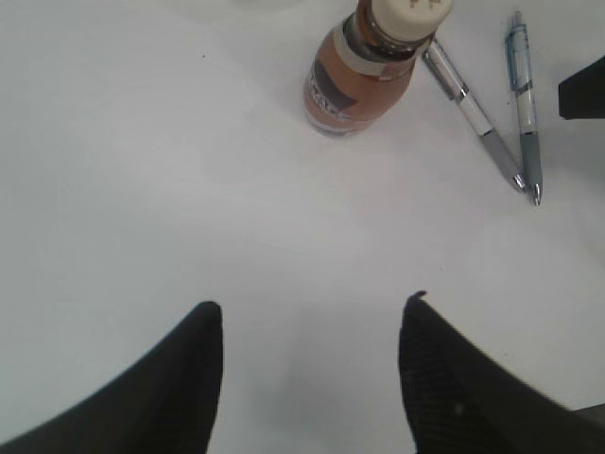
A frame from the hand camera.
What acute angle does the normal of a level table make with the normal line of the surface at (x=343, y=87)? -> about 76 deg
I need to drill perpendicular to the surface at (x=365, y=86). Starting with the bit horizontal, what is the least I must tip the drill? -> about 16 deg
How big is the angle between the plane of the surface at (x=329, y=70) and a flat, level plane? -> about 77 deg
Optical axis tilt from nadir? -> about 6 deg
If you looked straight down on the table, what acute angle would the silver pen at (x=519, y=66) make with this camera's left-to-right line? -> about 83 deg
